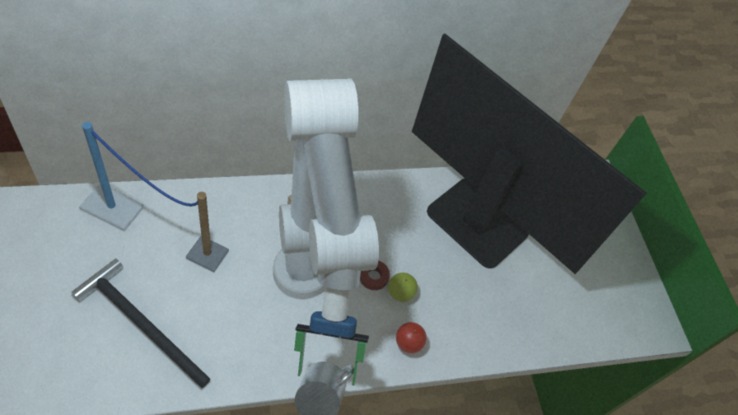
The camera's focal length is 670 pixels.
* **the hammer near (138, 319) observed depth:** 135 cm.
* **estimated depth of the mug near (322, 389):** 120 cm.
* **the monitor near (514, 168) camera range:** 139 cm.
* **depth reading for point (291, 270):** 142 cm.
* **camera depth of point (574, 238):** 142 cm.
